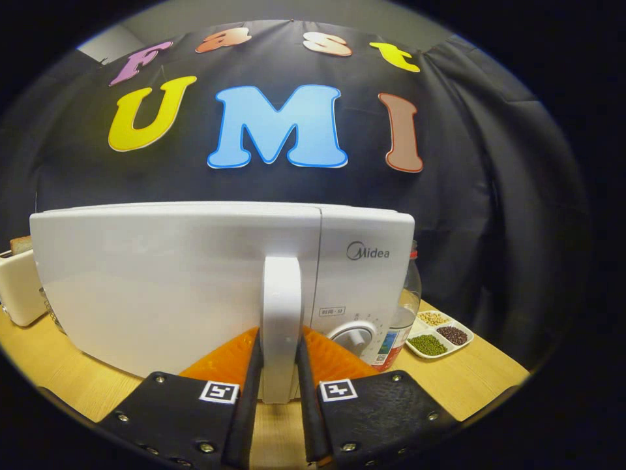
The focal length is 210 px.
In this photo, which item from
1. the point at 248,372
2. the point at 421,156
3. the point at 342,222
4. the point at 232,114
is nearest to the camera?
the point at 248,372

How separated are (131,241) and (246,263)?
0.078 meters

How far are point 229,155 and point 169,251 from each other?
0.394 meters

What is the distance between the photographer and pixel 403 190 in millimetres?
521

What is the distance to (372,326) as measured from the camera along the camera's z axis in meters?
0.139

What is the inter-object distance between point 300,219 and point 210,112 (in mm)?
493

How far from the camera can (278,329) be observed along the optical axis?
9.6 centimetres

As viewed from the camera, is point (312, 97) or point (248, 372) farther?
point (312, 97)

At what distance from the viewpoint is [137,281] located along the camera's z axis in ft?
0.334

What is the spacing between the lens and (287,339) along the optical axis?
9.8 cm

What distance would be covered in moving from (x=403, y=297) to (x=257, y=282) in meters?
0.143

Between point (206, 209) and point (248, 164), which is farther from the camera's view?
point (248, 164)

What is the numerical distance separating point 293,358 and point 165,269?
0.317 feet

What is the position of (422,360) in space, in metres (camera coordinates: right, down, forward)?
(0.182, 0.216, 0.244)

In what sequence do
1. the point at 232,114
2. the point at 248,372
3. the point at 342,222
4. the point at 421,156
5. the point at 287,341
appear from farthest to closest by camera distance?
the point at 421,156 → the point at 232,114 → the point at 342,222 → the point at 287,341 → the point at 248,372

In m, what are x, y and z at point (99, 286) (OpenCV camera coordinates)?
(-0.159, 0.044, 0.095)

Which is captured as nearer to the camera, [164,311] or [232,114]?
[164,311]

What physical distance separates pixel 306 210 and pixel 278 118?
43.0 cm

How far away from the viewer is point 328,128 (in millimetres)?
447

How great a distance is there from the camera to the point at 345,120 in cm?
45.4

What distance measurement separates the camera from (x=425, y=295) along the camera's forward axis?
0.581 meters

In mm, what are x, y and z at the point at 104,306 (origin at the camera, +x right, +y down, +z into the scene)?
(-161, 65, 97)

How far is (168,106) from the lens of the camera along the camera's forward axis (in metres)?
0.366
